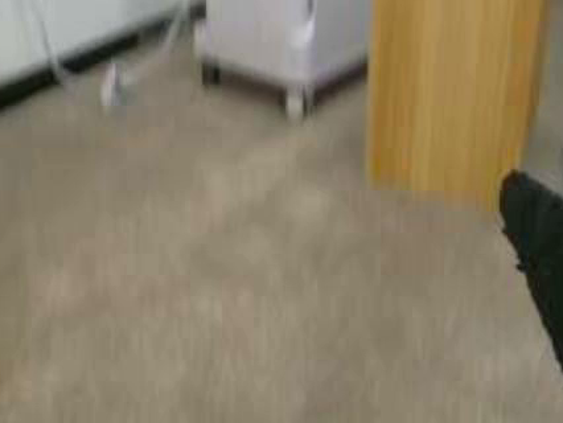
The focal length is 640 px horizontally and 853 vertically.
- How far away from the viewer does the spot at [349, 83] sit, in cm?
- It's 149.9 cm away.
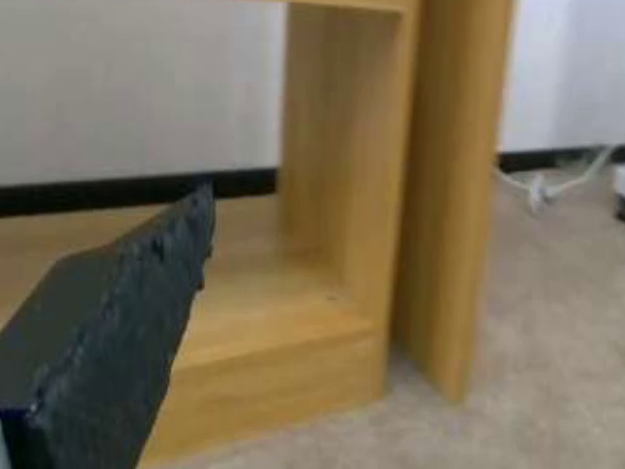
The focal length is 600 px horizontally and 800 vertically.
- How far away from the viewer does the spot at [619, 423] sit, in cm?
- It's 83.7 cm away.
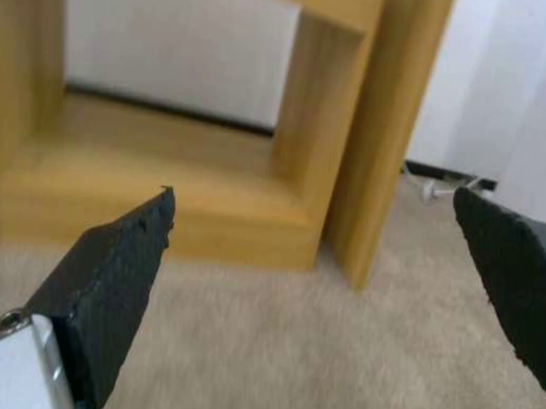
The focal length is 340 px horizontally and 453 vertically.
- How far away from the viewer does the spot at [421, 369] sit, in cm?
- It's 67.2 cm away.
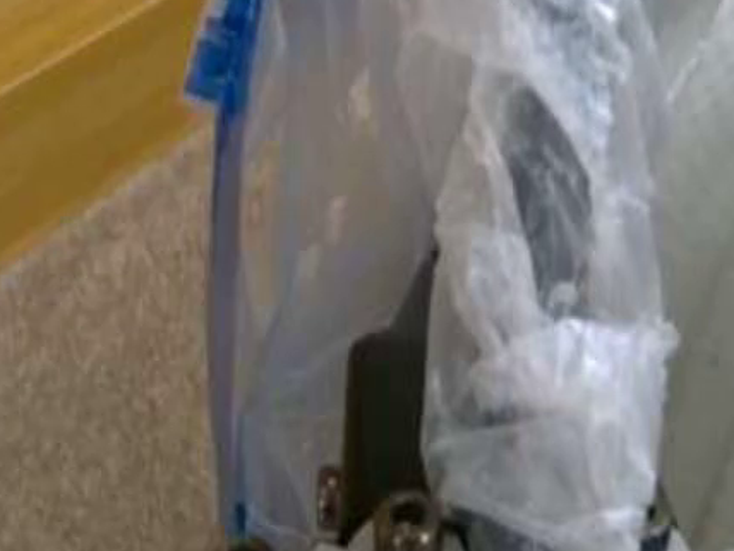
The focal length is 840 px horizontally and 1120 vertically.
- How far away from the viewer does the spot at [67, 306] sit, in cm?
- It's 45.4 cm away.
